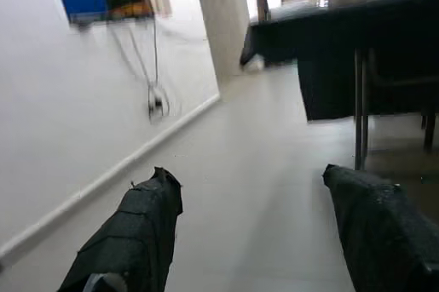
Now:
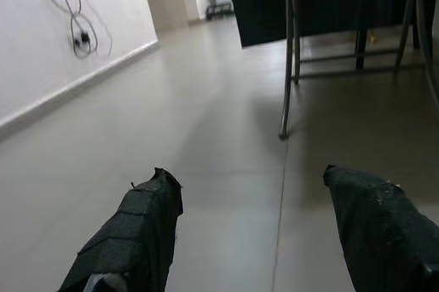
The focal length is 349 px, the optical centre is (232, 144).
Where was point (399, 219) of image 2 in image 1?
on the gripper
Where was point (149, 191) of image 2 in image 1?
on the gripper
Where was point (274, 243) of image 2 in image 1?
out of view
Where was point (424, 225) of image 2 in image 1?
on the gripper
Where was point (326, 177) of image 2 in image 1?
on the gripper
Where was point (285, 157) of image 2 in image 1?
hidden
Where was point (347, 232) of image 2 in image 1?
on the gripper
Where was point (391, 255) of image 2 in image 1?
on the gripper
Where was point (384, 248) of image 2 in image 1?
on the gripper
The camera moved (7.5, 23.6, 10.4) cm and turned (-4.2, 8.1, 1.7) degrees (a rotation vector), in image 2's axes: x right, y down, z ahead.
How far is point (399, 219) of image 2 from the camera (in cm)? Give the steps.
In image 1: it moves with the camera, so can't triangulate
Estimated depth ≈ 7.1 cm
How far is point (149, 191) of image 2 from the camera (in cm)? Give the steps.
In image 1: it moves with the camera, so can't triangulate
Estimated depth ≈ 8.8 cm
